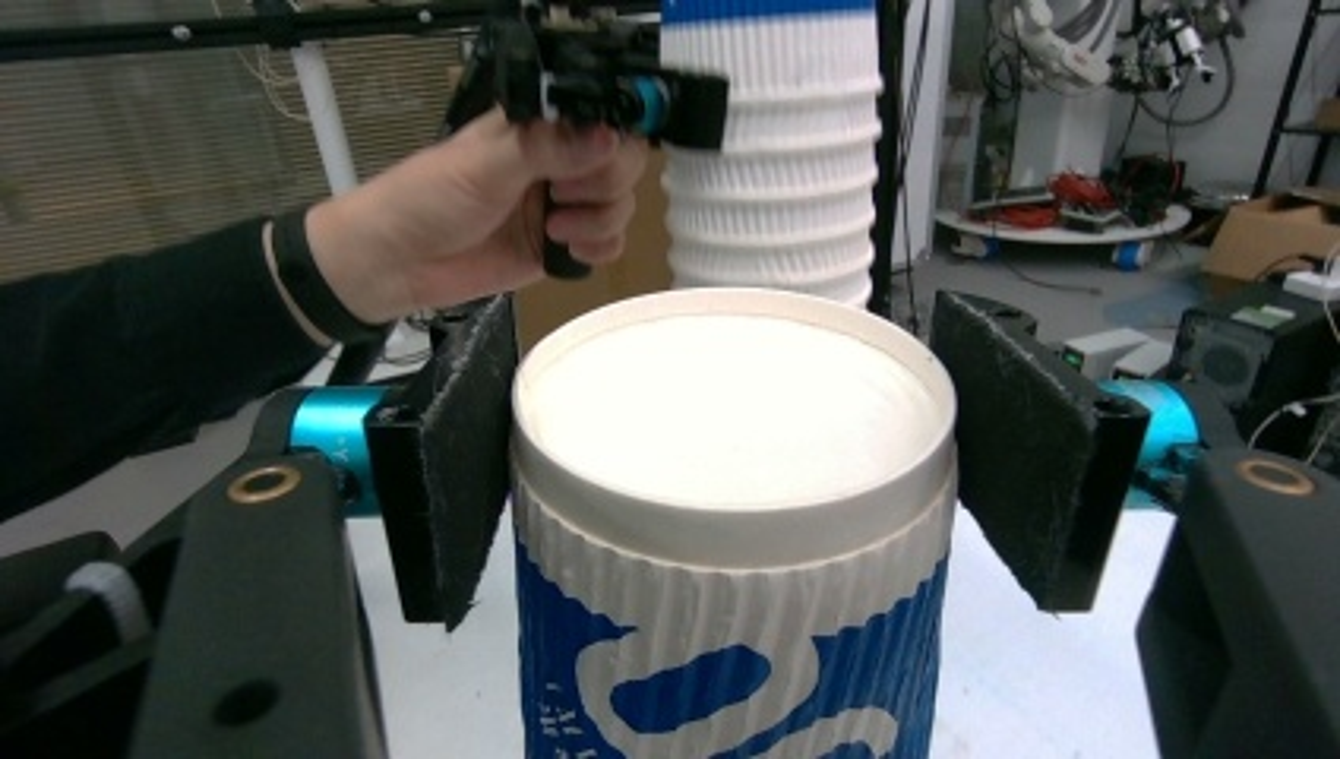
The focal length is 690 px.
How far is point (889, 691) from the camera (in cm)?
8.6
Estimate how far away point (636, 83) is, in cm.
20.8
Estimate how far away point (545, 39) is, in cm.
25.8
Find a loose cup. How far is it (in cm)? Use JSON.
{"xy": [734, 523], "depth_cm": 7.3}
